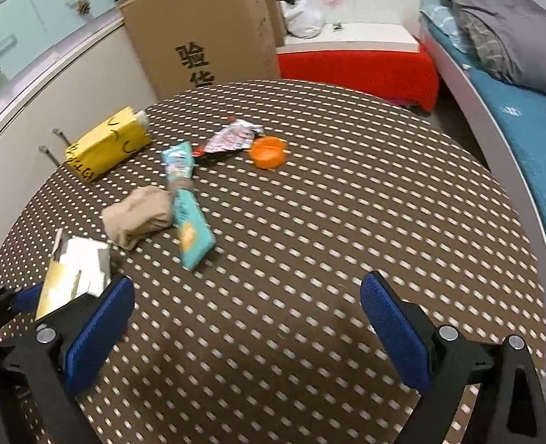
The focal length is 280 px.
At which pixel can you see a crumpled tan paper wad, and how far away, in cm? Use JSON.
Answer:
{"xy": [139, 222], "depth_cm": 19.8}

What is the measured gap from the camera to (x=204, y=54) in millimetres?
818

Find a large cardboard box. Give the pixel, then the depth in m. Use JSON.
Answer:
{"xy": [205, 33], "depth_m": 0.747}

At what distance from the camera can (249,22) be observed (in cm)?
71.7

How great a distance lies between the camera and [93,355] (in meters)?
0.07

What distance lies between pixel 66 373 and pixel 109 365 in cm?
13.4

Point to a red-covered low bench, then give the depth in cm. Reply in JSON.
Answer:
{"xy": [356, 72], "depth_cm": 111.9}

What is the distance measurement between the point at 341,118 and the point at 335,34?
1187mm

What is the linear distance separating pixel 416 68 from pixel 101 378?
1427 millimetres

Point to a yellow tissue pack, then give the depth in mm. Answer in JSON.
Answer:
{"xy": [107, 148], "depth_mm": 251}

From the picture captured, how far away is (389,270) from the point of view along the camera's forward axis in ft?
0.55

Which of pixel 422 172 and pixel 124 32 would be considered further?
pixel 124 32

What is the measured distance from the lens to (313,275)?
0.581 feet

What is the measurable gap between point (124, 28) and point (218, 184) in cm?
95.5

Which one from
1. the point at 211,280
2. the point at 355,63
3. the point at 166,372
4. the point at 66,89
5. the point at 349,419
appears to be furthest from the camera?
the point at 355,63

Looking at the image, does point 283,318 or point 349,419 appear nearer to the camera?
point 349,419

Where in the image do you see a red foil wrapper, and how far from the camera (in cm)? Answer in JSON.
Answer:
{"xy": [230, 141], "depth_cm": 24.9}

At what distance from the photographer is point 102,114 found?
0.74 metres

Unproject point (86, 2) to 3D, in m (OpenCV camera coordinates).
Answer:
(-0.633, -0.748, 0.584)

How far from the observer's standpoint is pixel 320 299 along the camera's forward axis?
6.58 inches

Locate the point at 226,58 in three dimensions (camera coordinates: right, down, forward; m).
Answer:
(-0.151, -0.553, 0.832)

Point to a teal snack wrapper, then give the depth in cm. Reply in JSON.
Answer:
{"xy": [187, 211], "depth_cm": 19.2}

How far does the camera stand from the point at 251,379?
0.477 feet
